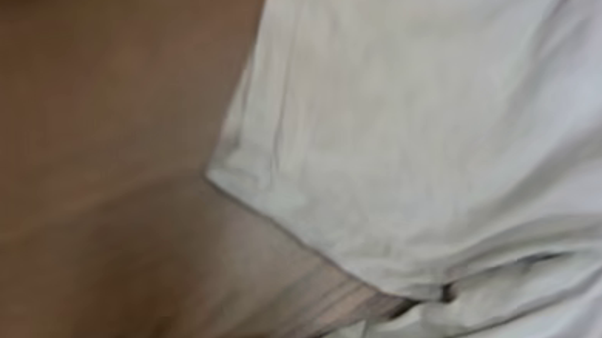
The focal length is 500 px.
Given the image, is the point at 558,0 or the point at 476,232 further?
the point at 558,0

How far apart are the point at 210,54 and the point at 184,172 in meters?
0.087

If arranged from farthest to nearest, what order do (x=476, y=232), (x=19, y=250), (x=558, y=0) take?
(x=558, y=0) > (x=476, y=232) > (x=19, y=250)

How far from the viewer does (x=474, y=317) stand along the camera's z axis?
0.357m

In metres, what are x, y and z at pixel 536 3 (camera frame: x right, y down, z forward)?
(0.179, -0.126, 0.400)

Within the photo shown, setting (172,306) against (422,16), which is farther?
(422,16)

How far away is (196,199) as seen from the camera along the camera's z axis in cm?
34.4

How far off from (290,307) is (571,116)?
0.254 meters

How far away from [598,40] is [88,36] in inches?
15.00

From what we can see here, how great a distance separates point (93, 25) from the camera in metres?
0.353

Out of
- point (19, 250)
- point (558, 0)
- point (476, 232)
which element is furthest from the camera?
point (558, 0)

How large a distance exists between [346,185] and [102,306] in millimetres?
187

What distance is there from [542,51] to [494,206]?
125 millimetres

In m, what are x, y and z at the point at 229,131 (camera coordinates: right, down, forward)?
(-0.051, -0.026, 0.354)

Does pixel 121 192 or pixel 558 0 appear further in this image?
pixel 558 0

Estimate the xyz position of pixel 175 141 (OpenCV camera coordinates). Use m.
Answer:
(-0.088, -0.019, 0.348)

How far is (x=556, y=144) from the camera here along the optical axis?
385mm

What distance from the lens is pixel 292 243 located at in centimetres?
34.8

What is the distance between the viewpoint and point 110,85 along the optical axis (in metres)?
0.348

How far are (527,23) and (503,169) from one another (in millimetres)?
114

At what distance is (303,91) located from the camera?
0.366 m

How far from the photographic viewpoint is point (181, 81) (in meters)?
0.355

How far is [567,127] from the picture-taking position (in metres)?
0.388
